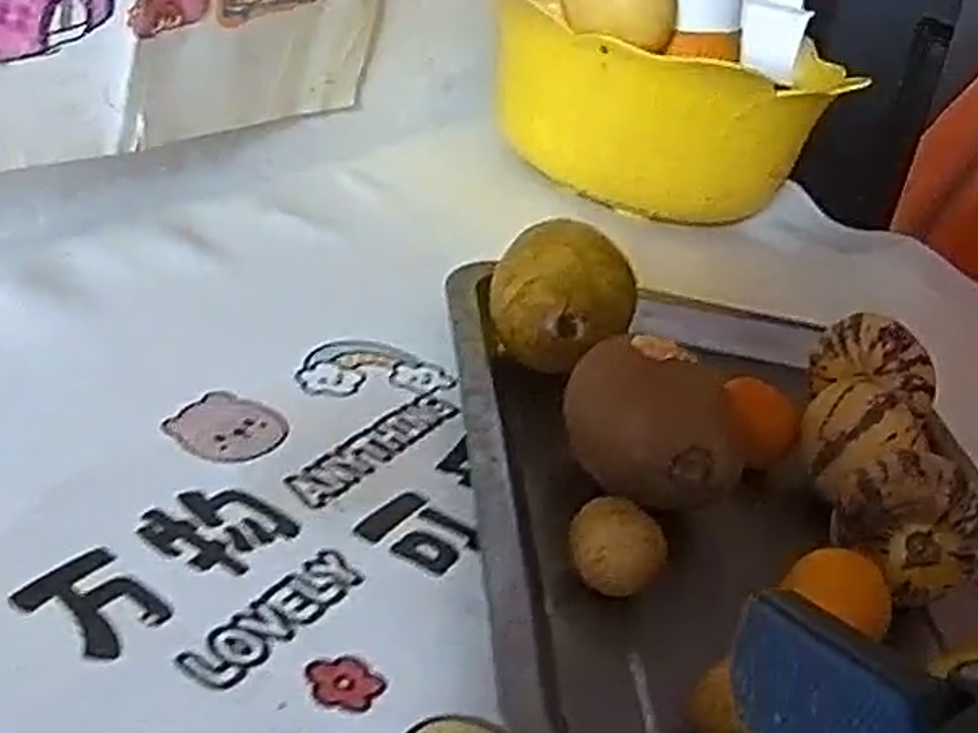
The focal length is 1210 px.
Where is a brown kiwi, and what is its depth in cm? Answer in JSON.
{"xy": [651, 422], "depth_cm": 34.7}
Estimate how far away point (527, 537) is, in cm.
33.2
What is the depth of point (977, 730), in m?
0.08
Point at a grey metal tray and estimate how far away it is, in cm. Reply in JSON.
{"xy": [526, 565], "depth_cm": 30.9}
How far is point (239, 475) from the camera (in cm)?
34.3
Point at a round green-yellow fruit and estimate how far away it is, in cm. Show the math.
Position in the image: (561, 273)
Edge pixels: (491, 340), (622, 253)
Size in pixels = √((622 − 491)² + (340 − 253)²) = 157 px
Physical size ≈ 5.7 cm
Distance from the camera = focal length × physical size / size in pixels = 1210 × 5.7 / 157 = 43.9 cm
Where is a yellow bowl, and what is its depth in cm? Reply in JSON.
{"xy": [639, 127], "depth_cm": 57.2}
